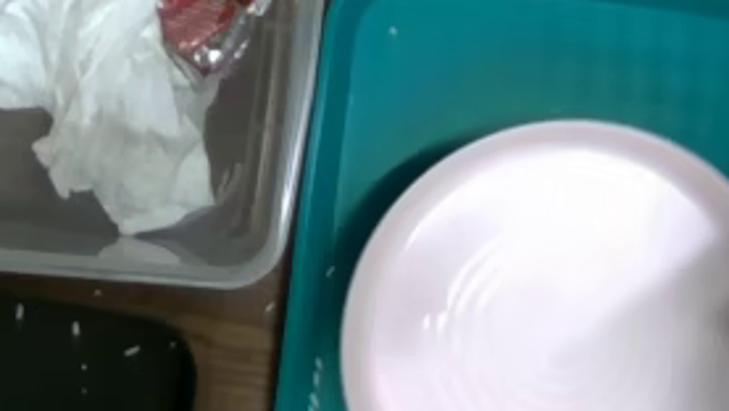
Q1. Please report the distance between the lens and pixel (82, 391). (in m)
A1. 0.377

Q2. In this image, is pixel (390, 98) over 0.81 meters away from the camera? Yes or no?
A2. no

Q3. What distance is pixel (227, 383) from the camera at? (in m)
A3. 0.388

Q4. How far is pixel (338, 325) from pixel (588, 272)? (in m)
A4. 0.113

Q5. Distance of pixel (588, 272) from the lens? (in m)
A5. 0.382

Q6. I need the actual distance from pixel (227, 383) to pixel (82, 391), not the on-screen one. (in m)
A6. 0.063

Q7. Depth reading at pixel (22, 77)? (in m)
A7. 0.347

